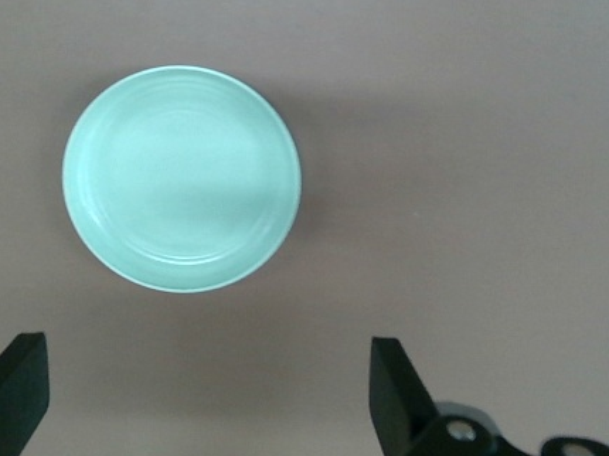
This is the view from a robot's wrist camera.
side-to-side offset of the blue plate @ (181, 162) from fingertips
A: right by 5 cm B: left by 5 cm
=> B: left by 5 cm
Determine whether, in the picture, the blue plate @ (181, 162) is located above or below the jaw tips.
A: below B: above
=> B: above
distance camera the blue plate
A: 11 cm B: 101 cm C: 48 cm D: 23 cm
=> C: 48 cm
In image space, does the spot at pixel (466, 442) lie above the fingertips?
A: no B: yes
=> A: no
